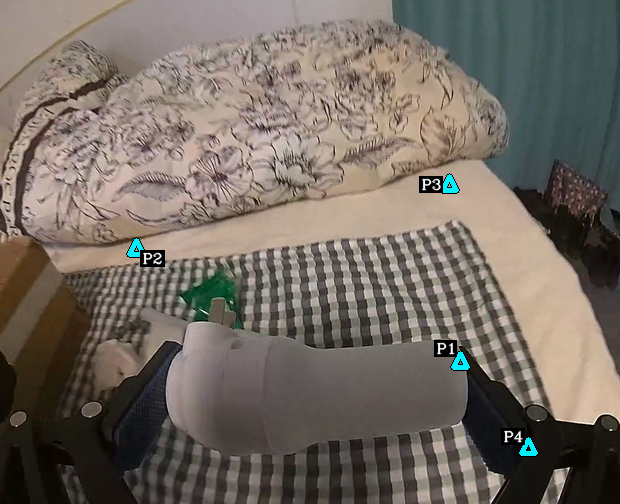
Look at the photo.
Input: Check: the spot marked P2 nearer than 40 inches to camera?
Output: Yes.
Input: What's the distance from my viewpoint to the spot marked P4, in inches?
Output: 2.0 inches.
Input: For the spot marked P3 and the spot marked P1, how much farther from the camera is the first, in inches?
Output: The gap is 14.5 inches.
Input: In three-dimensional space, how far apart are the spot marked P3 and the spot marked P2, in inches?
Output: About 20.8 inches, straight-line.
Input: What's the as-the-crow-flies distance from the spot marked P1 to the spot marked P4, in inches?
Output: Around 1.6 inches.
